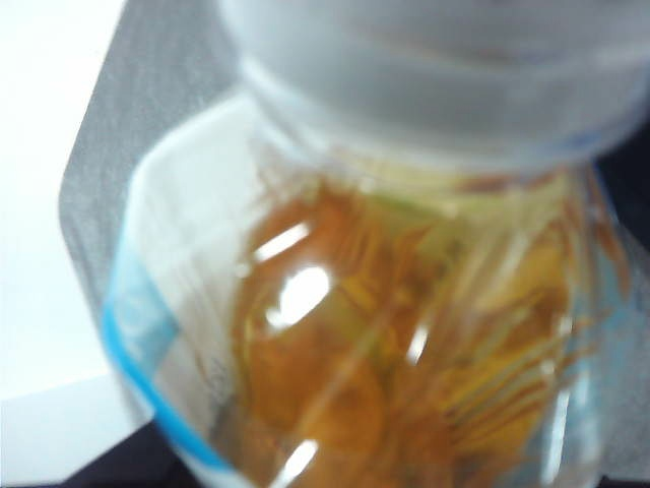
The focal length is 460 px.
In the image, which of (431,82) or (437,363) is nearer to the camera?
(437,363)

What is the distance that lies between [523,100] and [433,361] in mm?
134

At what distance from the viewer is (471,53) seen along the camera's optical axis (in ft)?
0.726

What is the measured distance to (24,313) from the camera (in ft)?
2.135

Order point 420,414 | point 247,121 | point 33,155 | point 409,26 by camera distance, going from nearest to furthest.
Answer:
point 420,414, point 409,26, point 247,121, point 33,155

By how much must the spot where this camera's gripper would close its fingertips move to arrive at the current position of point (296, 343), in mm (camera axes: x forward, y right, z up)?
(23, -13, -2)

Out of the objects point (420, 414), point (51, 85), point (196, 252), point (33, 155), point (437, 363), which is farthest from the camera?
point (33, 155)

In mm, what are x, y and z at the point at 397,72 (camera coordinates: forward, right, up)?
(231, 32, 86)

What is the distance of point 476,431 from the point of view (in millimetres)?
78

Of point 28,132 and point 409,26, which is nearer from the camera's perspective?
point 409,26

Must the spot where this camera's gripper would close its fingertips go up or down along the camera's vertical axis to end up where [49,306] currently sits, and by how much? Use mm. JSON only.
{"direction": "down", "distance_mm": 56}

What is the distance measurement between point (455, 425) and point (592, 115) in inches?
7.45

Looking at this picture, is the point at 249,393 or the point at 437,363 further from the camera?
the point at 437,363

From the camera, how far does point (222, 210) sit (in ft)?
0.690

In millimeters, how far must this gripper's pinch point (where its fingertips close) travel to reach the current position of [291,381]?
14

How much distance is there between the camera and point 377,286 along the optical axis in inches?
7.13

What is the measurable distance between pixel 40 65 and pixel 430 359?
0.579 metres

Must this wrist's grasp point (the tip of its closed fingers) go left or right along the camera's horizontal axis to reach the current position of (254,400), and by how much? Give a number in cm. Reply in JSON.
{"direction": "left", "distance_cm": 2.0}

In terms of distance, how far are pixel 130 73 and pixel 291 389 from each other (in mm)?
555

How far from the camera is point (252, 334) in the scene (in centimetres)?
17.3

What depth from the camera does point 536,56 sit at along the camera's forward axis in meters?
0.217

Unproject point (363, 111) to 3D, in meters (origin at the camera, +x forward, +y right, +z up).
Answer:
(0.240, 0.016, 0.069)

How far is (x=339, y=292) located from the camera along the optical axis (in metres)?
0.179

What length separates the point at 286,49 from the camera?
0.250m

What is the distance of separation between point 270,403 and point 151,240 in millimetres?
116

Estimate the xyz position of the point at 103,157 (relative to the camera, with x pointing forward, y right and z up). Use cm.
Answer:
(62.4, -30.9, 11.8)

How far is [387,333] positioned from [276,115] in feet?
0.474
